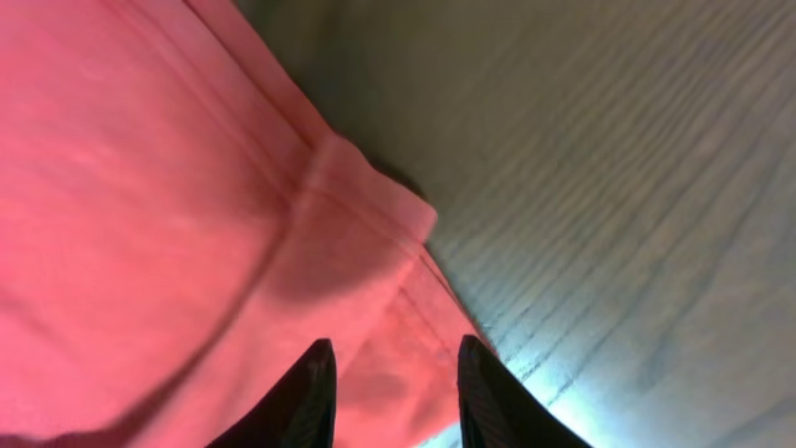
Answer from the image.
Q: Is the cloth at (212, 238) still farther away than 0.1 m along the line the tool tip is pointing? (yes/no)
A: no
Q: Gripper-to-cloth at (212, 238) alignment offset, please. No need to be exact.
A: 0.07 m left; 0.00 m up
